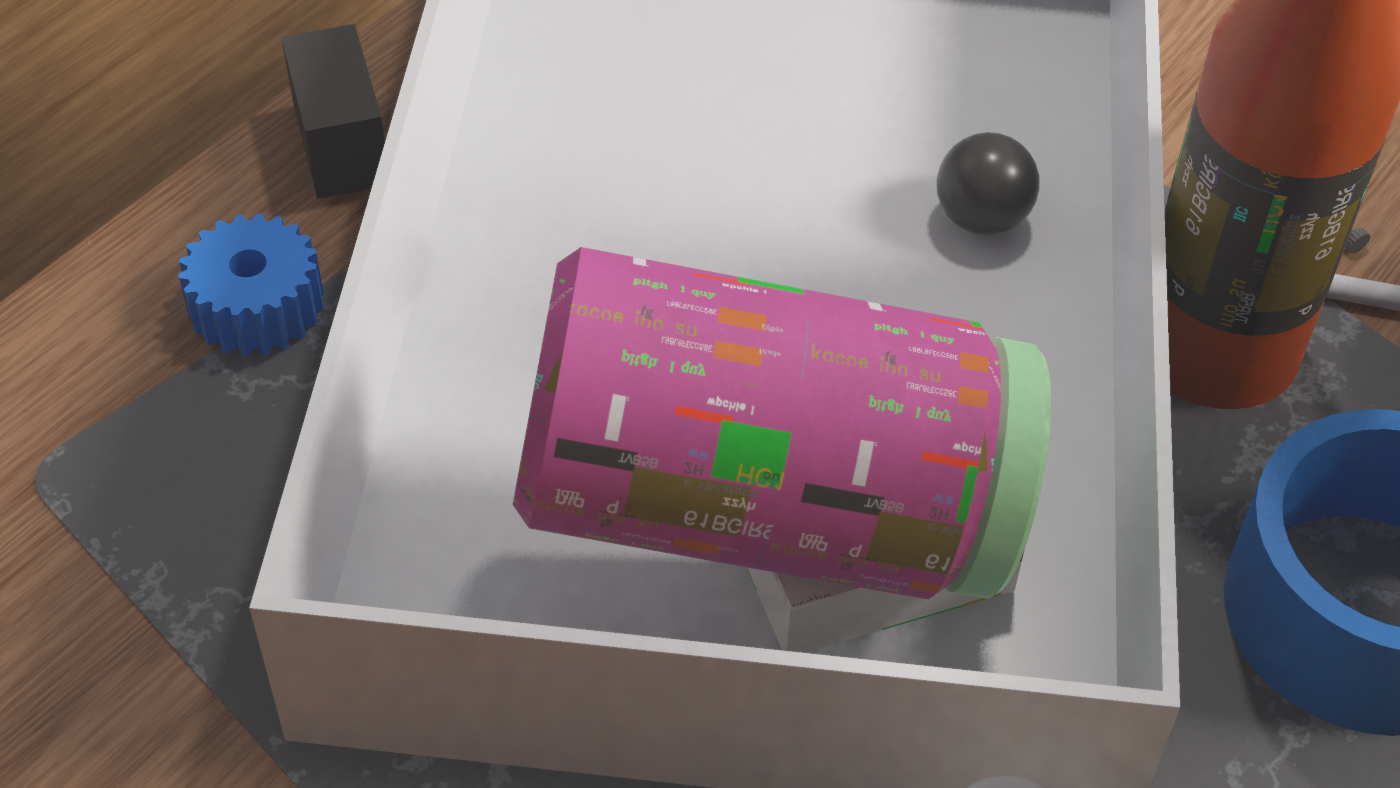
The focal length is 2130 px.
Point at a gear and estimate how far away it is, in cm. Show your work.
Position in the image: (251, 284)
Edge pixels: (235, 216), (269, 350)
Size in the image = √((269 - 235)² + (350 - 216)²) = 138 px
Actual size ≈ 5.2 cm
Depth = focal length · actual size / size in the image = 2130 · 5.2 / 138 = 80.3 cm
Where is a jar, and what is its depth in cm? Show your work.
Position in the image: (782, 429)
Edge pixels: (535, 384), (1042, 477)
Size in the image = √((1042 - 535)² + (477 - 384)²) = 515 px
Actual size ≈ 14.5 cm
Depth = focal length · actual size / size in the image = 2130 · 14.5 / 515 = 60.0 cm
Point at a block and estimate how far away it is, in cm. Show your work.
Position in the image: (335, 109)
Edge pixels: (317, 30), (357, 190)
Size in the image = √((357 - 317)² + (190 - 30)²) = 165 px
Actual size ≈ 6.3 cm
Depth = focal length · actual size / size in the image = 2130 · 6.3 / 165 = 81.3 cm
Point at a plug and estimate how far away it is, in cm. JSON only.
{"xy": [1365, 292], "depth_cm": 77.1}
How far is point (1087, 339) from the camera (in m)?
0.761
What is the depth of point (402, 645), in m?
0.606
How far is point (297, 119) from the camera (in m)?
0.825
